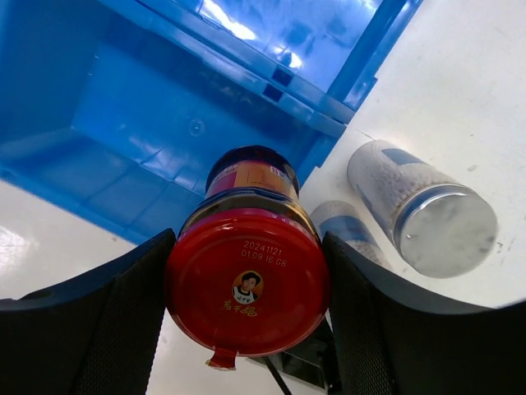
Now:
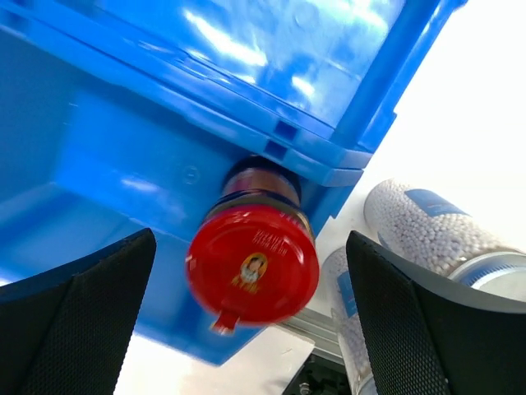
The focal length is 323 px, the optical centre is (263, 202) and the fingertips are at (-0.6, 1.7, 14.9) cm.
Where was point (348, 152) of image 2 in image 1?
[335, 102]
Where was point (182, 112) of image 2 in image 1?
[198, 55]
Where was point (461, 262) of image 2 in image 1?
[414, 192]
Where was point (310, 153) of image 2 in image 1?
[301, 97]
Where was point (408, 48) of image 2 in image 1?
[389, 23]
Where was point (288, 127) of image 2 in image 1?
[284, 75]
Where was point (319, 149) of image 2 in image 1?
[309, 94]
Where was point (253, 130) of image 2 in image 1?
[255, 75]
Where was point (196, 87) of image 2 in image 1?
[210, 34]
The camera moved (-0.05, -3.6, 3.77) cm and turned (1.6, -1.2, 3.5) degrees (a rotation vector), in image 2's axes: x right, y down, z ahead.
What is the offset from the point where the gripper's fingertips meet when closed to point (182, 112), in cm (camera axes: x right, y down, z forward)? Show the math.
Same point in image 1: (198, 55)
Lens distortion: small
Corrected for the turn = (198, 55) rotated by (-1.6, 1.2, -3.5) degrees = (197, 70)
Parallax in y = 70 - 112 = -42 px
Pixels from centre = 70 - 202 = -132 px
Depth = (focal length * move down - pixels from centre * move ahead) / parallax = (323 * (-3.6) - (-132) * 3.77) / (-42) = (-1162.8 - (-497.64)) / (-42) = -665.16 / (-42) = 15.8 cm
Right of the camera = (x - centre x) * depth / focal length = (182 - 263) * 15.8 / 323 = -4.0 cm
Down from the camera = (y - centre y) * depth / focal length = (112 - 202) * 15.8 / 323 = -4.4 cm
From the fingertips = (right, down, depth) - fingertips = (-4.0, -4.4, 15.8) - (-0.6, 1.7, 14.9) = (-3.4, -6.1, 0.9) cm
Between the fingers? no
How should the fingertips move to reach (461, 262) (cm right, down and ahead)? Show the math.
Same point in image 1: (414, 192)
Lens distortion: small
Corrected for the turn = (414, 192) rotated by (-1.6, 1.2, -3.5) degrees = (422, 191)
Parallax in y = 191 - 262 = -71 px
Pixels from centre = 191 - 202 = -11 px
Depth = (focal length * move down - pixels from centre * move ahead) / parallax = (323 * (-3.6) - (-11) * 3.77) / (-71) = (-1162.8 - (-41.47)) / (-71) = -1121.33 / (-71) = 15.8 cm
Right of the camera = (x - centre x) * depth / focal length = (461 - 263) * 15.8 / 323 = 9.7 cm
Down from the camera = (y - centre y) * depth / focal length = (262 - 202) * 15.8 / 323 = 2.9 cm
From the fingertips = (right, down, depth) - fingertips = (9.7, 2.9, 15.8) - (-0.6, 1.7, 14.9) = (10.3, 1.2, 0.9) cm
Between the fingers? no
